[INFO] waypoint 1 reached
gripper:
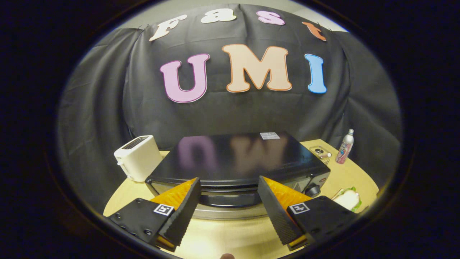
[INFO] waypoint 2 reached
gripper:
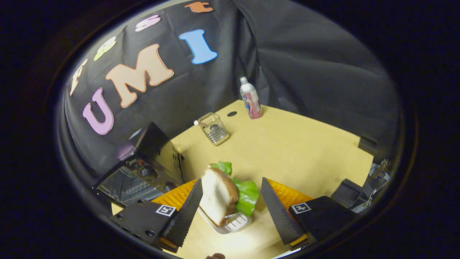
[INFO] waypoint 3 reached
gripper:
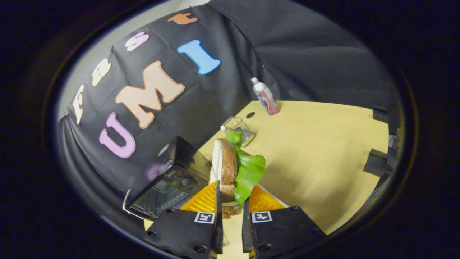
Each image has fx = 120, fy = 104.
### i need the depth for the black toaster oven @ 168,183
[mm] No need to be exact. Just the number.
196

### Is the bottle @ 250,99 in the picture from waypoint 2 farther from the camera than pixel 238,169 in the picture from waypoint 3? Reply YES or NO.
YES.

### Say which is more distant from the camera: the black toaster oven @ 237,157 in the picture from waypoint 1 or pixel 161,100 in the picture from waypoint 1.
pixel 161,100 in the picture from waypoint 1

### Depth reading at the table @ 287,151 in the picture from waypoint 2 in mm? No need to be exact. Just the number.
308

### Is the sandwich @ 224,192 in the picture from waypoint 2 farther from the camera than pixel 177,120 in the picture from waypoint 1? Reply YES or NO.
NO.

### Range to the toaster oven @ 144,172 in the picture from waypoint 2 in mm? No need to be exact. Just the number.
174

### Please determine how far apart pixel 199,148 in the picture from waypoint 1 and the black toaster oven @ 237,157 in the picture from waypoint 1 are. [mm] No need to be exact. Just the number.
100

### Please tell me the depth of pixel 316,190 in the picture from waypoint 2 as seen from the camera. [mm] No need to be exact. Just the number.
183

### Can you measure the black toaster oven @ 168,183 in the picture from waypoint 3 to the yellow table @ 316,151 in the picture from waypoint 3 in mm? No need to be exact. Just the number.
367

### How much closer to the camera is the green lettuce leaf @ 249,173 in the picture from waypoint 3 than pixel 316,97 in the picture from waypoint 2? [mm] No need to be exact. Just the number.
511

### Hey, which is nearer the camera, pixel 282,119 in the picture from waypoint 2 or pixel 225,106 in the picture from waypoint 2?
pixel 282,119 in the picture from waypoint 2

